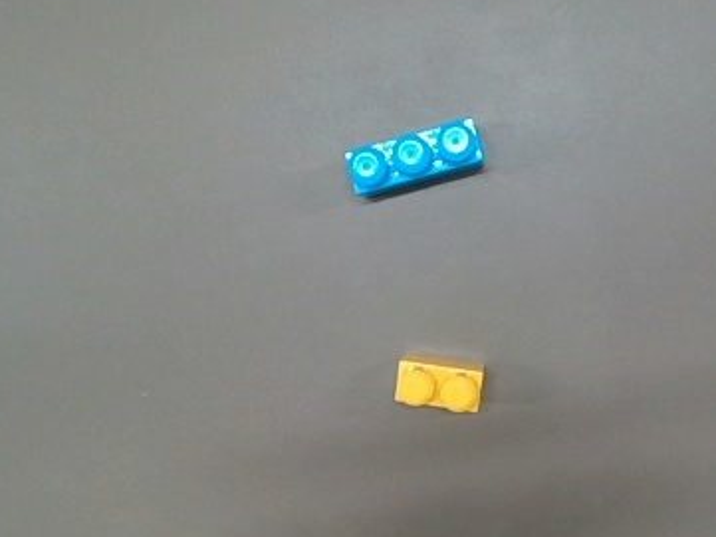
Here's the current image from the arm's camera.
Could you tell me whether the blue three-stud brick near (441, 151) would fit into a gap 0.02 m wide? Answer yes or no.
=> No.
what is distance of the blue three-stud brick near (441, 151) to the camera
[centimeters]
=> 53.1 cm.
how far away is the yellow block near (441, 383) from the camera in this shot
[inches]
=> 22.2 in.
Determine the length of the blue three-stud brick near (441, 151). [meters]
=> 0.094 m.
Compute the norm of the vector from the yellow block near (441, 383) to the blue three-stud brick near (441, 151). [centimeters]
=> 16.5 cm.
